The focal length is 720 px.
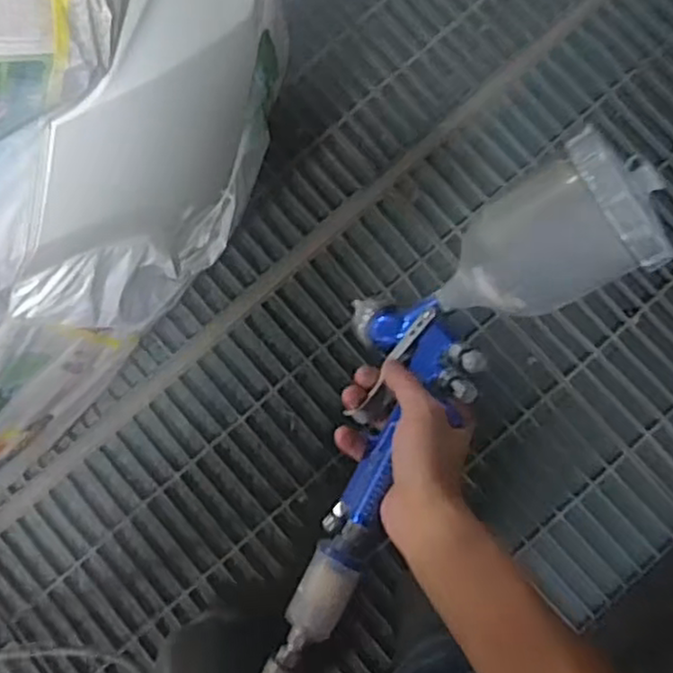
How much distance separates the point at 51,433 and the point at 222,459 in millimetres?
345

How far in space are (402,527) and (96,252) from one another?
0.529 m

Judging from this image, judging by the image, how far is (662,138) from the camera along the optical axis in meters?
1.486

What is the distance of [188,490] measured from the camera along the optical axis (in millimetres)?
1441

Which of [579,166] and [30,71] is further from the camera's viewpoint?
[30,71]

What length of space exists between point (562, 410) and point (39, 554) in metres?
1.083

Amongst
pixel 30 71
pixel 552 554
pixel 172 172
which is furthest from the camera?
pixel 552 554

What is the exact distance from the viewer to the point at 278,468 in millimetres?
1421

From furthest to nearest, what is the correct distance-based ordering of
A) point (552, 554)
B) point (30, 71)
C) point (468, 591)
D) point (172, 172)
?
point (552, 554) > point (172, 172) > point (30, 71) > point (468, 591)

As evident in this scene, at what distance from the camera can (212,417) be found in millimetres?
1443

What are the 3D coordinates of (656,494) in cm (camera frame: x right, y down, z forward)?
(61.5, 30.4, 138.6)

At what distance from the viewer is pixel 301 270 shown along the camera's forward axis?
1.448m

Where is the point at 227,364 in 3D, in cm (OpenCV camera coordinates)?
(-21.9, 5.6, 144.6)

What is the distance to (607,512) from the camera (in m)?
1.387

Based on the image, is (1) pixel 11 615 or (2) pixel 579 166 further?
(1) pixel 11 615

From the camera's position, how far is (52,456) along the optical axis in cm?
144.4

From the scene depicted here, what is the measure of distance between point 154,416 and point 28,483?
29.0 cm

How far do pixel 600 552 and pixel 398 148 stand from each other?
0.879 m

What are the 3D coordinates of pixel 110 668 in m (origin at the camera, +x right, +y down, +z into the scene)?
(-0.446, 0.654, 1.404)

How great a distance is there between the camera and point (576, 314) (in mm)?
1425

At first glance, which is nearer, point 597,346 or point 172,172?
point 172,172

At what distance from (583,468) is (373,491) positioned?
101.8cm

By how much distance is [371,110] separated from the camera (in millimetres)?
1448
